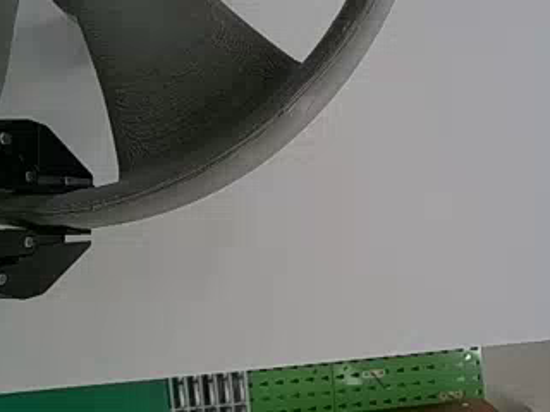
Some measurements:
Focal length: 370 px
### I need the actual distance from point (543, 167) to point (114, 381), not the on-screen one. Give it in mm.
Looks like 391 mm.

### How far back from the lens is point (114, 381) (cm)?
Its depth is about 29.0 cm.

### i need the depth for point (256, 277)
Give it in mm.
299 mm.

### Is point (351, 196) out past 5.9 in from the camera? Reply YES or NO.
YES

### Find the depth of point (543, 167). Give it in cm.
Close to 31.9 cm.

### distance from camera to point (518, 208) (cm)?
31.8 cm from the camera.

